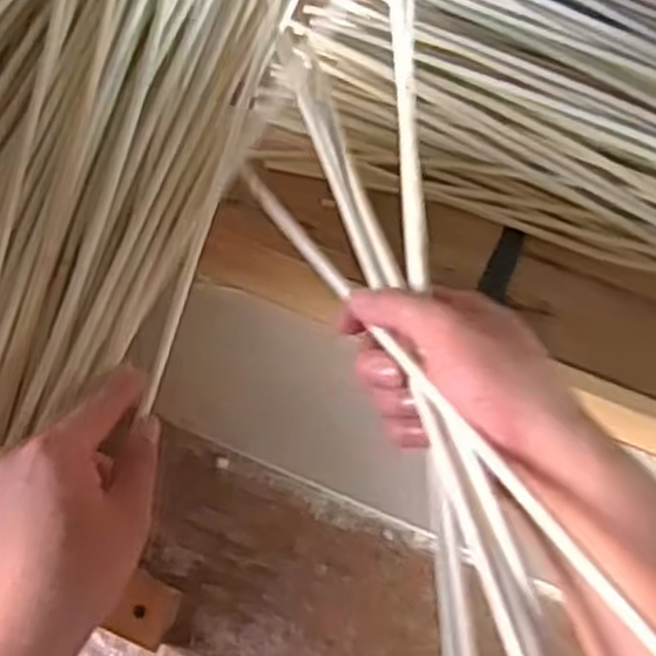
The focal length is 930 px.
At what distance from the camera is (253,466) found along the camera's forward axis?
0.58 metres

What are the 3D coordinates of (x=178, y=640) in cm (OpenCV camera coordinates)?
(-8.6, 17.7, 54.1)

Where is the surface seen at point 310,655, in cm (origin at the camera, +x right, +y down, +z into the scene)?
(-1.1, 18.6, 54.6)

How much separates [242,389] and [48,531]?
0.19 m

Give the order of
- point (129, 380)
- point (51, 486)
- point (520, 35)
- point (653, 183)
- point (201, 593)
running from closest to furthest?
point (51, 486), point (129, 380), point (201, 593), point (653, 183), point (520, 35)

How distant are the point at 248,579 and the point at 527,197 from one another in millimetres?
377

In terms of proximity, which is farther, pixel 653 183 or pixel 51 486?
pixel 653 183

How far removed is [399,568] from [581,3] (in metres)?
0.54

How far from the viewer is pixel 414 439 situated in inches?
18.71

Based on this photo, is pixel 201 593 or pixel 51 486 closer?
pixel 51 486

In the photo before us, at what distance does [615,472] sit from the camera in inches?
16.22

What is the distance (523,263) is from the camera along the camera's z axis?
2.444 ft

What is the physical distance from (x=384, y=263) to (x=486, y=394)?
0.355ft

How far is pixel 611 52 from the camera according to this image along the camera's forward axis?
80.4 cm

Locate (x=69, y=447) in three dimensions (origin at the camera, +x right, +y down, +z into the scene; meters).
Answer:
(-0.122, 0.056, 0.438)

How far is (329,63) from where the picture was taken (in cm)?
75.8

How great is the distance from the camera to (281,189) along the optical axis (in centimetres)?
76.3

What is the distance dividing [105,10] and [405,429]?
31.5 centimetres

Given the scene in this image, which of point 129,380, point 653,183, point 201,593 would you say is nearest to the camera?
point 129,380

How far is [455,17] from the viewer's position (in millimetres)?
807

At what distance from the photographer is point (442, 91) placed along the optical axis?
75.0 centimetres

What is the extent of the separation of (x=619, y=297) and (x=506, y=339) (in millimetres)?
337

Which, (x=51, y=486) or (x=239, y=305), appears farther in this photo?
(x=239, y=305)
